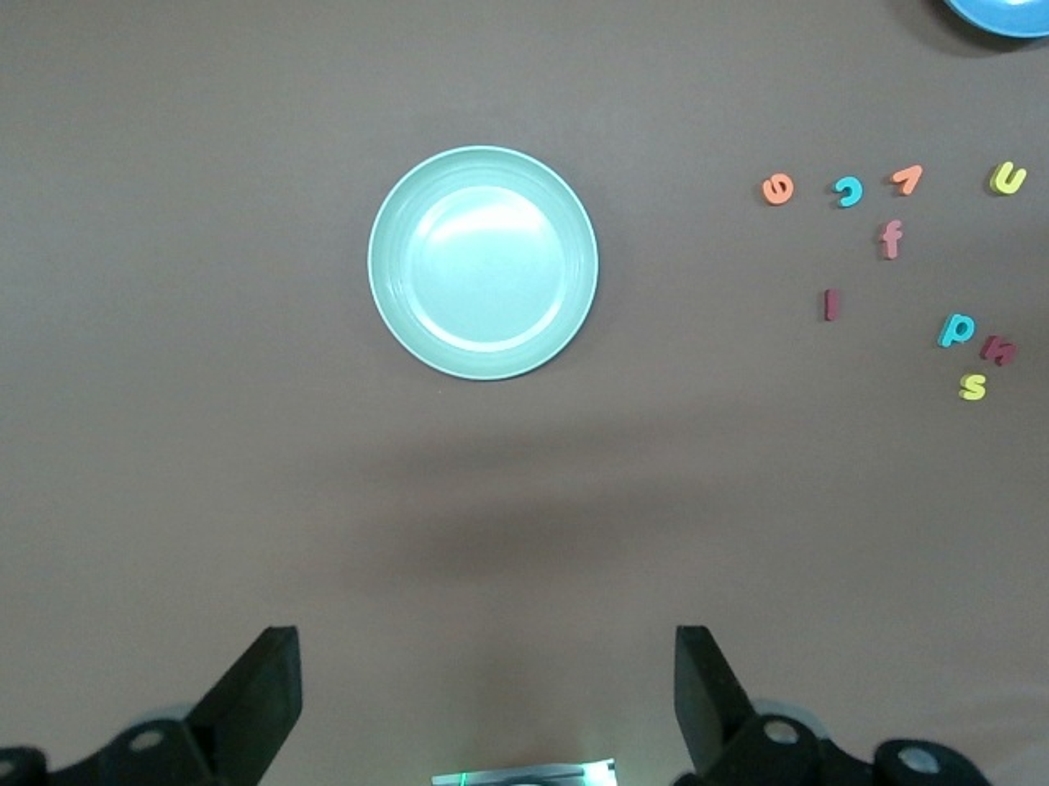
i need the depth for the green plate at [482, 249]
roughly 56.0 cm
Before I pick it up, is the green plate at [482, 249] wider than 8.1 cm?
yes
